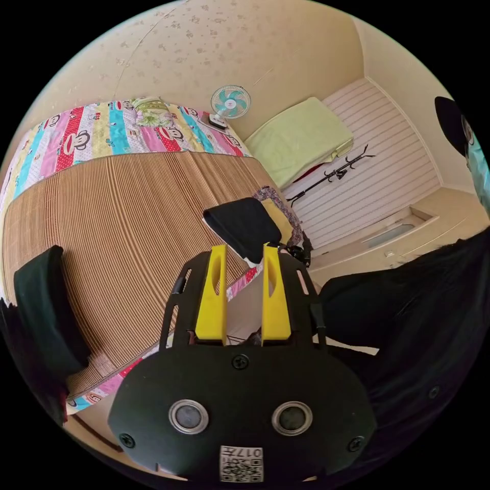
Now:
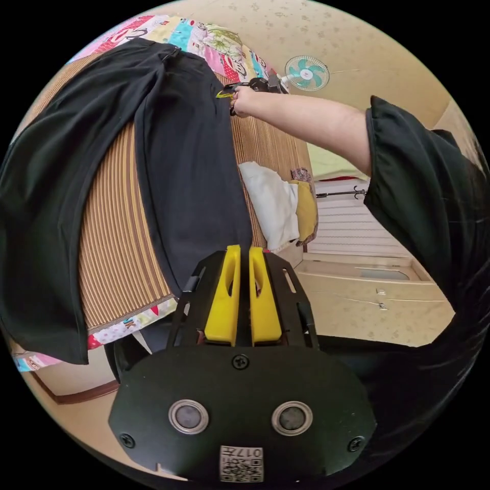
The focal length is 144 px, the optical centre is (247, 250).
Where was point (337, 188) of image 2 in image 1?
[310, 181]
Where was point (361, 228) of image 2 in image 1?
[350, 204]
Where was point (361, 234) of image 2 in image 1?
[352, 210]
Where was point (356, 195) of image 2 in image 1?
[329, 178]
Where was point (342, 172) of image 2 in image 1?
[306, 166]
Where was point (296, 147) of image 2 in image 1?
[252, 173]
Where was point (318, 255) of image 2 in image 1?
[324, 248]
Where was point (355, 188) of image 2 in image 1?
[325, 173]
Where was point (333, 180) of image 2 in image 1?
[303, 177]
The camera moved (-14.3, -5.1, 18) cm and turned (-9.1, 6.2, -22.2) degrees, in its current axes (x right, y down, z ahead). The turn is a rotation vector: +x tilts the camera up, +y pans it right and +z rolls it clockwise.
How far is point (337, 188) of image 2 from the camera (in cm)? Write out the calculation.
Match in image 1: (310, 181)
Lens distortion: too large to triangulate
Depth ~ 183.2 cm
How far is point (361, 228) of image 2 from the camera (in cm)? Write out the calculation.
Match in image 1: (350, 204)
Lens distortion: too large to triangulate
Depth ~ 187.2 cm
